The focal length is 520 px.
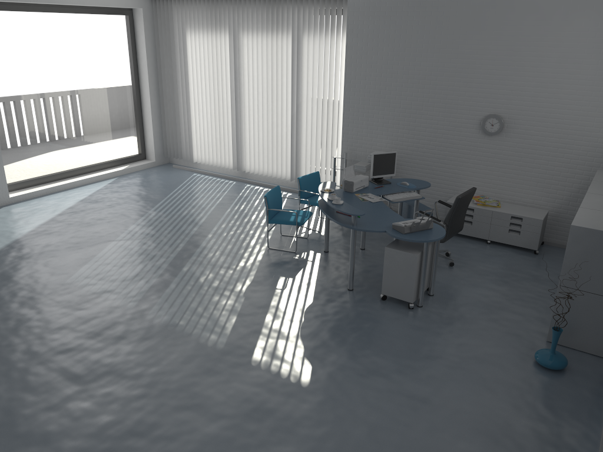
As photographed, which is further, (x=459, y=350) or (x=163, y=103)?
(x=163, y=103)

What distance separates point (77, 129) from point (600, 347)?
8612mm

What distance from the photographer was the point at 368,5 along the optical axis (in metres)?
7.42

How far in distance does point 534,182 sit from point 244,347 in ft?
14.9

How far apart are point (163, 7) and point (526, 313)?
26.7 ft

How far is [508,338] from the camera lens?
485 centimetres

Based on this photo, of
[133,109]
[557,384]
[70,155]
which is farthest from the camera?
[133,109]

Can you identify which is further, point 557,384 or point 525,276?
point 525,276

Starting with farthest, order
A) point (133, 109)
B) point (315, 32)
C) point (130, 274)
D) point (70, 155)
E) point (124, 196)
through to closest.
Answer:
point (133, 109), point (70, 155), point (124, 196), point (315, 32), point (130, 274)

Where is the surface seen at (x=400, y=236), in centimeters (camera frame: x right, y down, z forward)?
(98, 10, 514)

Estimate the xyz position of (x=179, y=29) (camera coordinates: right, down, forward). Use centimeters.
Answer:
(-223, -358, 952)

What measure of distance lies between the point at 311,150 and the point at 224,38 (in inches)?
98.2

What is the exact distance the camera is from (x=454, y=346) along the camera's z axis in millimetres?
4707

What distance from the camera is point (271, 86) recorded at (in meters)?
8.90

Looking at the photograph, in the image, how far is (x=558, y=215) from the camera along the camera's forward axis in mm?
6840

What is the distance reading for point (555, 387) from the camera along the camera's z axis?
4181mm

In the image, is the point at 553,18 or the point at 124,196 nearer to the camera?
the point at 553,18

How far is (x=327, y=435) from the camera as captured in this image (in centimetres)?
365

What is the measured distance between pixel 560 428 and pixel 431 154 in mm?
4530

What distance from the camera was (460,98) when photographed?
23.3ft

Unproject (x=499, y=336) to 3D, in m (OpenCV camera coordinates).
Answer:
(1.84, 1.03, 4.87)

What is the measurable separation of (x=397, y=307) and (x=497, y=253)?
2085 millimetres

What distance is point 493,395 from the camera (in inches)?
160
